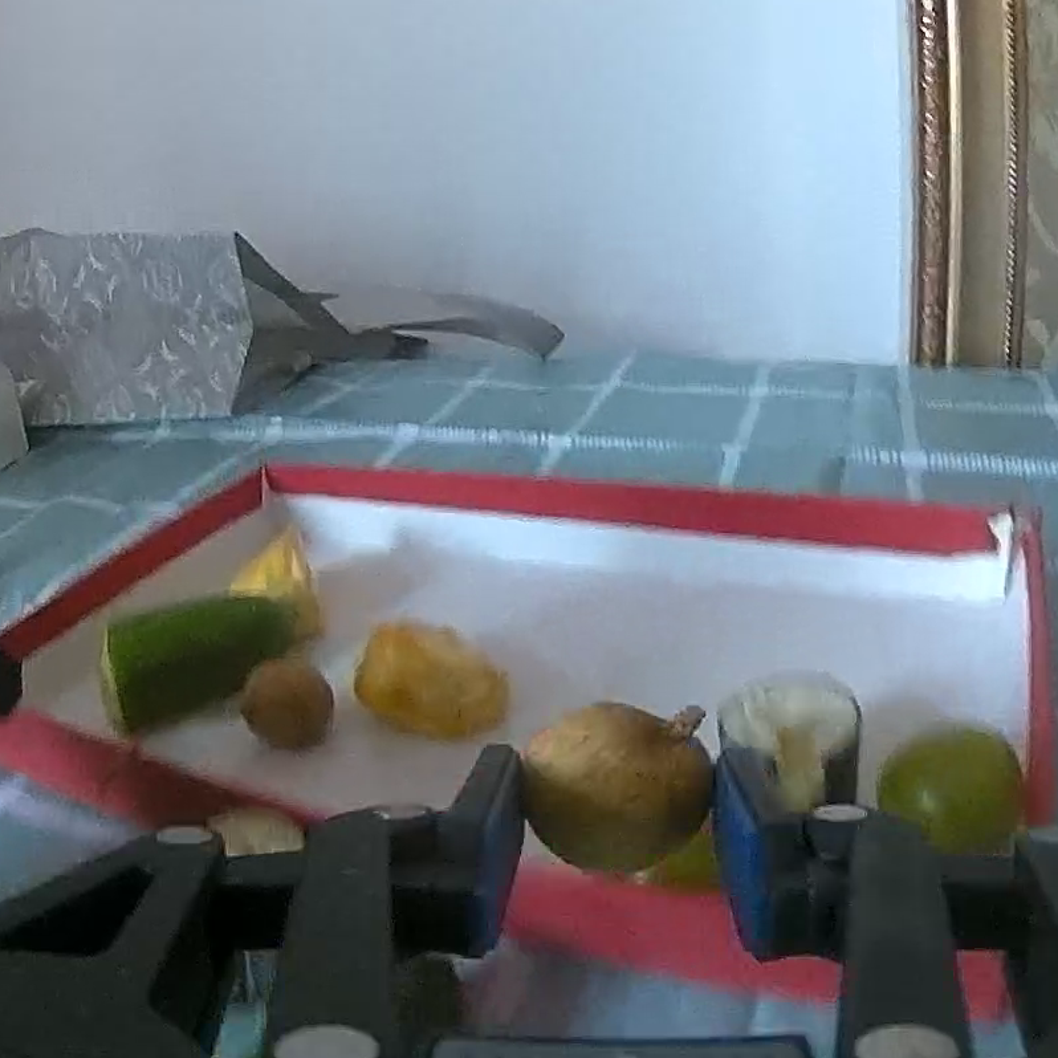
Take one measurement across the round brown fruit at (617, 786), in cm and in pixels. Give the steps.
Real span ≈ 2.4 cm
Edge pixels: (617, 702), (617, 875)
Apparent span = 875 − 702 = 173 px
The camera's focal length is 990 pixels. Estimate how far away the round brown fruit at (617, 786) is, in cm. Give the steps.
Depth = focal length × real span ÷ apparent span = 990 × 2.4 ÷ 173 = 13.7 cm
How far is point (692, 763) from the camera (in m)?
0.131
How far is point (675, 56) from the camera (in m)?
0.721
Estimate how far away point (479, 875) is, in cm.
9.3
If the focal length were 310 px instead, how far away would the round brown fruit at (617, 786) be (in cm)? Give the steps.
Depth = focal length × real span ÷ apparent span = 310 × 2.4 ÷ 173 = 4.3 cm
